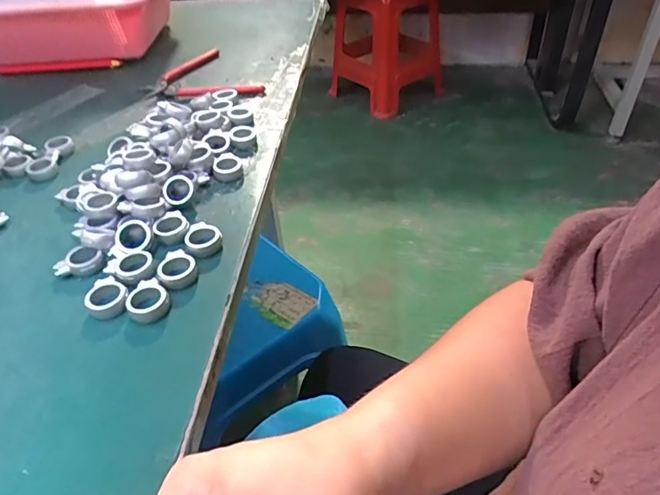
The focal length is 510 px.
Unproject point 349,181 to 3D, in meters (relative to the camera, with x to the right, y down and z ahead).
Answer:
(0.067, -0.227, 1.729)

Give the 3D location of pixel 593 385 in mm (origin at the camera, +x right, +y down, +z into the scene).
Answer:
(123, 64, 235)

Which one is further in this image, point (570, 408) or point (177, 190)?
point (177, 190)

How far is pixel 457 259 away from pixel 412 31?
1101 mm

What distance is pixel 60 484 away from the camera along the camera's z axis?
0.245m

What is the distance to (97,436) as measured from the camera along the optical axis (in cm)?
26.3

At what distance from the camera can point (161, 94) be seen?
56.7 cm

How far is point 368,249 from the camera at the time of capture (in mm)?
1442

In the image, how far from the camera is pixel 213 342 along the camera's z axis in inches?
12.05

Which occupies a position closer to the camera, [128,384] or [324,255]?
[128,384]

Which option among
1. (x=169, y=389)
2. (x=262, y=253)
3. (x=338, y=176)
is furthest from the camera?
(x=338, y=176)

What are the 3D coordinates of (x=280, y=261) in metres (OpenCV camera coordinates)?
(-0.071, 0.020, 0.715)

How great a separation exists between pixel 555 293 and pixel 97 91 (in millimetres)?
548

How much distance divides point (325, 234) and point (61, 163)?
3.375ft

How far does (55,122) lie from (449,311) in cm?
99.8

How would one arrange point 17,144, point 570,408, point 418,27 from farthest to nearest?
1. point 418,27
2. point 17,144
3. point 570,408

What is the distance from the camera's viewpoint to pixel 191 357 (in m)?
0.297

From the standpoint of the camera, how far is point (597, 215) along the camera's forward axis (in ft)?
1.086

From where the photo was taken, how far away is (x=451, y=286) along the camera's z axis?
1.334 metres

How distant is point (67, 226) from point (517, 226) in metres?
1.332

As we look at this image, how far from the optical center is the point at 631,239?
236 mm

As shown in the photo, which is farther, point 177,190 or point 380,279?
point 380,279

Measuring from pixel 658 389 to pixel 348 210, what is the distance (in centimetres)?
139.6
